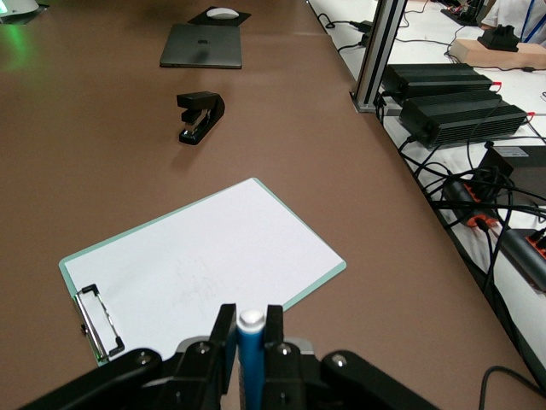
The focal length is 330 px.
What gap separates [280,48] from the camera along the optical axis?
3.321 feet

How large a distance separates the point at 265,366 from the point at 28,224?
489mm

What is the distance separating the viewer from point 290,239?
0.476 m

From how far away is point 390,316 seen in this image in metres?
0.406

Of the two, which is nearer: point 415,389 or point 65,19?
point 415,389

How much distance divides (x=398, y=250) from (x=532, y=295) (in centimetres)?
19.0

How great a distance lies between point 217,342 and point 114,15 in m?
1.311

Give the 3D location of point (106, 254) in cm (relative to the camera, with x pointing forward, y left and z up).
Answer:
(43.1, 22.2, -6.2)

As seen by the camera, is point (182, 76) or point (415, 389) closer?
point (415, 389)

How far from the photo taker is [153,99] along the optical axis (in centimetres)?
72.8

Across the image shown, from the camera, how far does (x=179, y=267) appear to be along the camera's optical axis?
0.426 meters

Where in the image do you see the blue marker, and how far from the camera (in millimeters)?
(249,355), 156 millimeters

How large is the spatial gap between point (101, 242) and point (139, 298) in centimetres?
11.1

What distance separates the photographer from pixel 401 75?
0.806 metres

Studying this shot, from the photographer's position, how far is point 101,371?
10.5 centimetres

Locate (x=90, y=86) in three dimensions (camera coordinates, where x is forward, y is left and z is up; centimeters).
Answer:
(74.7, 42.3, 27.4)

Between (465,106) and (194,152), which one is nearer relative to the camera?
(194,152)

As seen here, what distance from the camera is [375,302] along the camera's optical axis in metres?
0.417
